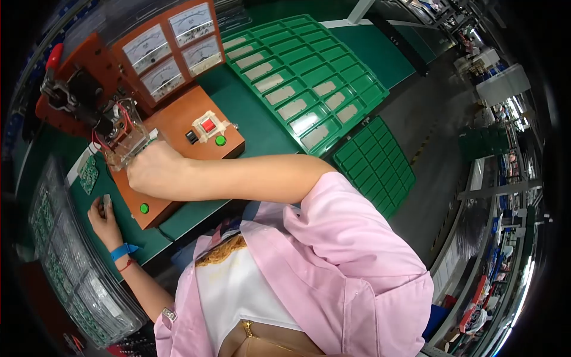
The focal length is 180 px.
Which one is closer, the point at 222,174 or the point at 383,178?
the point at 222,174

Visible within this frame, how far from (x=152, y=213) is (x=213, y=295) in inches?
6.65

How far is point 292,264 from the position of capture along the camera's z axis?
194mm

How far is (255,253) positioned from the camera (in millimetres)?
213

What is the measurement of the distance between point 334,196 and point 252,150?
20.8 cm

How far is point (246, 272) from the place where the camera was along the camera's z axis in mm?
198

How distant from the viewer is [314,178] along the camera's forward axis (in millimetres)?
259

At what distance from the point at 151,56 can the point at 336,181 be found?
32.5 cm

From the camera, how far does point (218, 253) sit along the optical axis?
23.7 cm

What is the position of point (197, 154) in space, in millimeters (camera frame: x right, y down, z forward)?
(-132, -33, 273)

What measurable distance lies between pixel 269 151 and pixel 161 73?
25.7 cm

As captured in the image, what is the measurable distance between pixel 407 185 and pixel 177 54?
1.00m

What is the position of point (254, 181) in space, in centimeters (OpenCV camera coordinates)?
(-3.1, 0.9, 22.9)

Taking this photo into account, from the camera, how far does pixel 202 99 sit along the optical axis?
0.29 meters

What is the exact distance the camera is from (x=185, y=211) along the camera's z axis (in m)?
0.32

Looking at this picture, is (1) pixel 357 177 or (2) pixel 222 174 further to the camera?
(1) pixel 357 177

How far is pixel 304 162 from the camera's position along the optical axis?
26.3cm

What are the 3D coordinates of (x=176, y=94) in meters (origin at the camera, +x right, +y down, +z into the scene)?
(-0.185, -0.144, 0.267)

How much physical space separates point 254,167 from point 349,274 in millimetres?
168

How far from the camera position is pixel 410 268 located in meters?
0.12
